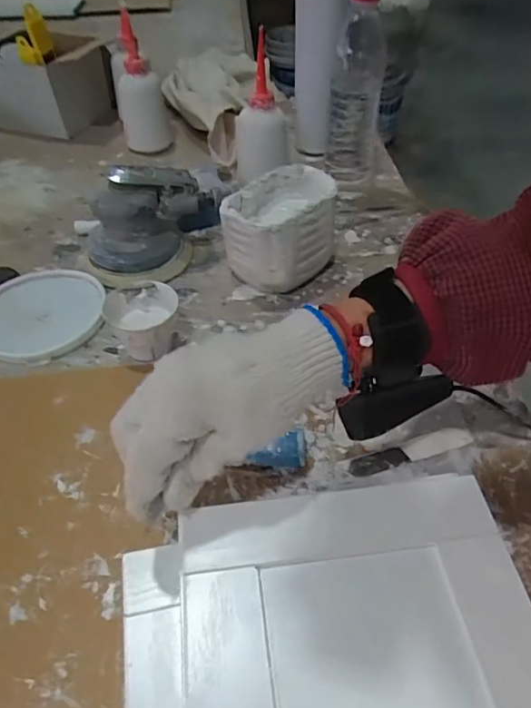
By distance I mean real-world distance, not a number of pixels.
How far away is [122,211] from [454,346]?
1.160 ft

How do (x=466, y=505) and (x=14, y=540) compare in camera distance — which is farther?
(x=14, y=540)

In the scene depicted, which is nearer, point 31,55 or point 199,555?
point 199,555

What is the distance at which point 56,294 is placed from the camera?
538 mm

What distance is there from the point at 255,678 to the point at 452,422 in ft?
0.787

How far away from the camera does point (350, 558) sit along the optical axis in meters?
0.288

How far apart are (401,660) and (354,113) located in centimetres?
53.9

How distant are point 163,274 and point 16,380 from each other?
0.179 meters

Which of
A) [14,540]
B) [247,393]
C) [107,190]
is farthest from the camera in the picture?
[107,190]

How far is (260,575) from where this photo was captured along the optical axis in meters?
0.280

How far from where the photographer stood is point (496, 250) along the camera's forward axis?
0.913ft

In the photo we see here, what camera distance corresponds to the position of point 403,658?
25.4 cm

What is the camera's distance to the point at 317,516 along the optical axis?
301 millimetres

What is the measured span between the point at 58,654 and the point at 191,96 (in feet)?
2.536

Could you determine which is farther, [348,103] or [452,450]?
[348,103]

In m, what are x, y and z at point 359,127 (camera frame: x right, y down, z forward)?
(0.107, -0.256, 0.605)

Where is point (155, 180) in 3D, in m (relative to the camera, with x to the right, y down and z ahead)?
(-0.107, -0.169, 0.521)

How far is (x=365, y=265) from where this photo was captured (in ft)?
1.896

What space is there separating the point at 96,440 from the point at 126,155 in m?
0.504

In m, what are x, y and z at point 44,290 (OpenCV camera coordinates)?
(-0.226, -0.065, 0.543)

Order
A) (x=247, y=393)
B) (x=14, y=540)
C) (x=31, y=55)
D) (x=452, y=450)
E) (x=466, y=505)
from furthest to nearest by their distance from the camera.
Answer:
(x=31, y=55)
(x=452, y=450)
(x=14, y=540)
(x=466, y=505)
(x=247, y=393)

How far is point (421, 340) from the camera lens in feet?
0.957

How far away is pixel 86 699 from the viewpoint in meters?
0.283
